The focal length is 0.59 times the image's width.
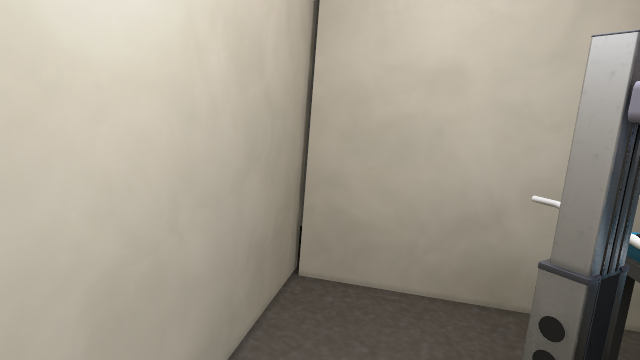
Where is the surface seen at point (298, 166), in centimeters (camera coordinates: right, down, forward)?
(-13.7, -8.6, 245.0)

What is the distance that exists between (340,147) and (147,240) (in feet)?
5.078

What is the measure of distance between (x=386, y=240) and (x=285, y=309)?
757mm

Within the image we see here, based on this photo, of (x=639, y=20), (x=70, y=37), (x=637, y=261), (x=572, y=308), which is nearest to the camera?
(x=70, y=37)

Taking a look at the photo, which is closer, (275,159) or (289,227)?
(275,159)

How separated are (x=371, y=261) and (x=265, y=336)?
34.79 inches

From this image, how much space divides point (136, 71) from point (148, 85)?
52 mm

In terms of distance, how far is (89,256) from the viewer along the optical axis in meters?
0.816

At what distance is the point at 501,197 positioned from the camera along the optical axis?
2.239 metres

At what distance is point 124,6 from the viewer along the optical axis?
833 mm

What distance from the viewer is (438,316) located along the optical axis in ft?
7.130

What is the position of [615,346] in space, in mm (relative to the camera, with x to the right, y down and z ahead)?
(1108, 624, 1440)

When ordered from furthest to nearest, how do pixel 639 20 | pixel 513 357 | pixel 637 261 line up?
1. pixel 639 20
2. pixel 513 357
3. pixel 637 261

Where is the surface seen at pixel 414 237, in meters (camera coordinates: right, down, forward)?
(0.585, 0.356, 2.376)

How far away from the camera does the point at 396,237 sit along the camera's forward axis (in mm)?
2400

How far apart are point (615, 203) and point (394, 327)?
4.642ft

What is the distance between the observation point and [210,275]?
1.391 metres

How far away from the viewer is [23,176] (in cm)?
65.1

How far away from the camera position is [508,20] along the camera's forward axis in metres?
2.104

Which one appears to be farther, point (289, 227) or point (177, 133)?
point (289, 227)

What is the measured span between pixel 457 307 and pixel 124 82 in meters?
2.154

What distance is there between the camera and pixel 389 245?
241.6 cm

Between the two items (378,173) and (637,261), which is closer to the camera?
(637,261)
